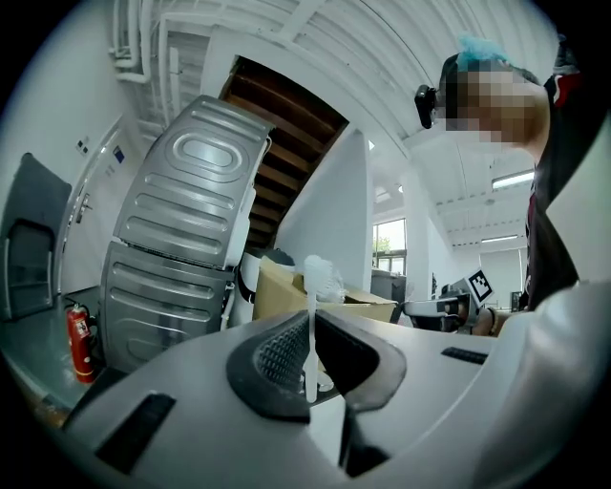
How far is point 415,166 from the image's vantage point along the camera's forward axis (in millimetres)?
1542

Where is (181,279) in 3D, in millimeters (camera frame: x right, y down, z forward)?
(-460, 140, 425)

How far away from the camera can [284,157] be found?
4.935ft

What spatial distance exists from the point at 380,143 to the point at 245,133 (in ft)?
4.749

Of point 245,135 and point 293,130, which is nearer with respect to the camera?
point 245,135

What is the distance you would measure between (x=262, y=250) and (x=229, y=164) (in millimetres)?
905

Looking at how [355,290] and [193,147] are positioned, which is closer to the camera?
[193,147]

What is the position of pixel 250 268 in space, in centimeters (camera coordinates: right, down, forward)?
(-51.0, 25.0, 124.5)

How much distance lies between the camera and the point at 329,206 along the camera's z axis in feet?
4.791

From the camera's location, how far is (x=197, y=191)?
1.591ft

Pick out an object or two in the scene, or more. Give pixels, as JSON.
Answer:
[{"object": "white toothbrush", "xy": [310, 329]}]

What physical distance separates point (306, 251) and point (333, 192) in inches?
27.77

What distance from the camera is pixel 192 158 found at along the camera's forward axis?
0.471 meters

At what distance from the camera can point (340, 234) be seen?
122.9 cm

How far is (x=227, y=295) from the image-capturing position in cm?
57.6

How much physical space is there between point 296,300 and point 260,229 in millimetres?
1915

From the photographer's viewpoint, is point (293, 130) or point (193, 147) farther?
point (293, 130)

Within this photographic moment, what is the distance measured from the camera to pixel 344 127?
1.324 metres
